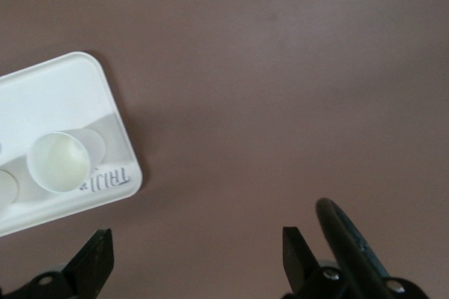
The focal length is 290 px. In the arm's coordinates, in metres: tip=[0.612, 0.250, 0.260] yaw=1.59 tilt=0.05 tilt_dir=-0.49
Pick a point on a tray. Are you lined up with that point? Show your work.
Tray: pixel (43, 96)
Going straight down, the gripper lands at: (211, 138)
Offset right in the image ≈ -0.241 m
Offset up in the image ≈ 0.065 m
Image right, in the arm's axes = (cos(yaw), sin(yaw)) = (cos(1.59), sin(1.59)) = (-0.019, 1.000)
Image up, in the arm's axes = (-sin(yaw), cos(yaw)) = (-1.000, -0.019)
Move = offset right · image right + offset up · image up = -0.241 · (-0.019, 1.000) + 0.065 · (-1.000, -0.019) = (-0.060, -0.242) m
Goal = tip + move = (0.612, 0.250) + (-0.060, -0.242) = (0.552, 0.008) m
Length of the move = √((-0.060)² + (-0.242)²) = 0.249 m
Lined up (within 0.02 m)? 0.249 ≥ 0.02, so no
